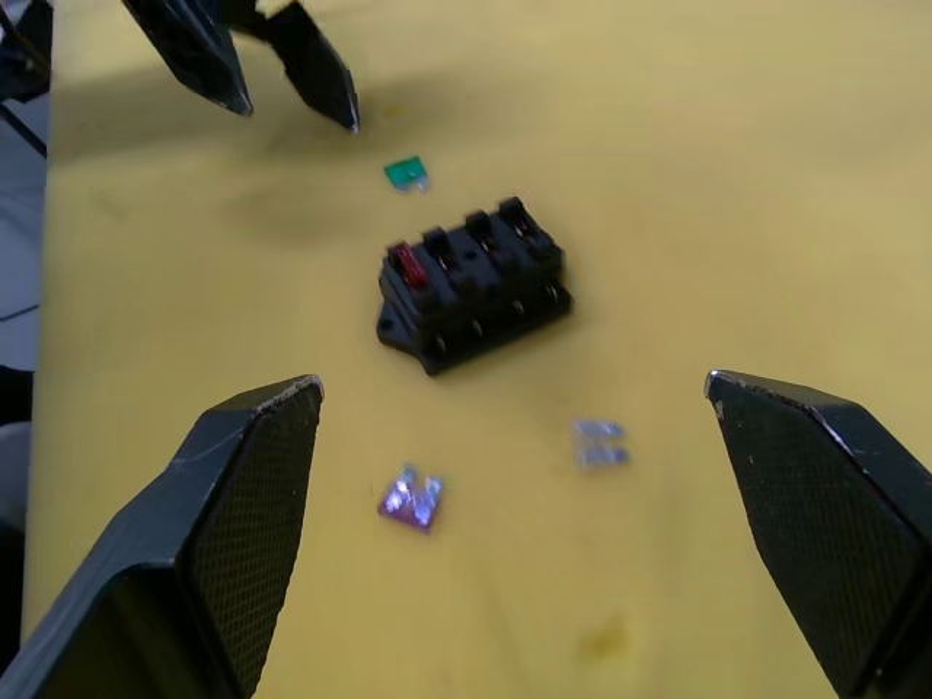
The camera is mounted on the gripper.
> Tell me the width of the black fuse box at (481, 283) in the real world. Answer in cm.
~4.8 centimeters.
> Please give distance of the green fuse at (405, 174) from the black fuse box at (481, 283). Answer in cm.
~10.3 centimeters.
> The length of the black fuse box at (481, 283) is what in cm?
~7.5 centimeters.
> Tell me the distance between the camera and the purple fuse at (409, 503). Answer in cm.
~18.7 centimeters.
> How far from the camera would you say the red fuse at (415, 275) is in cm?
~20.2 centimeters.
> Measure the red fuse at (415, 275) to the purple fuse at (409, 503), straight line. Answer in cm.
~7.8 centimeters.
